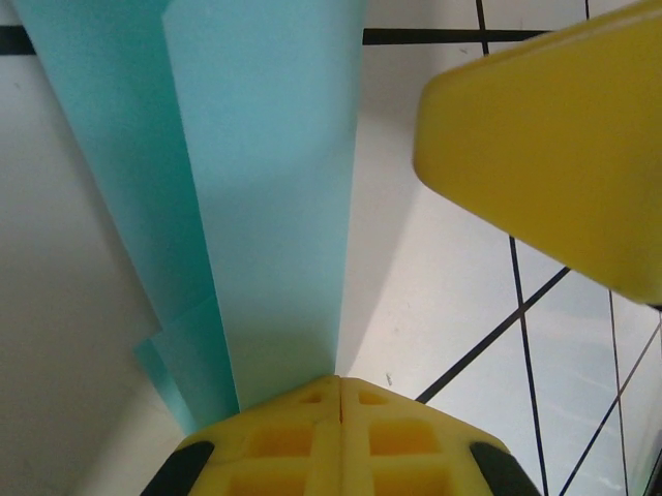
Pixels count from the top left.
Query: I want to know how far the surface at (215, 458) is from the surface at (480, 457).
Result: 3.9 cm.
Query: What's the depth of the surface at (215, 458) in this frame?
Result: 6.0 cm.
Query: Estimate how far from the lens the surface at (126, 379) is.
Result: 6.9 cm.
Query: Guess how far the surface at (480, 457) is from the lens.
Result: 6.0 cm.
Query: How much distance lies between the surface at (372, 305) and the surface at (483, 234), point to point?
Result: 5.6 cm.
Query: How far is the surface at (372, 305) from where the picture was taken?
Result: 10.6 cm.
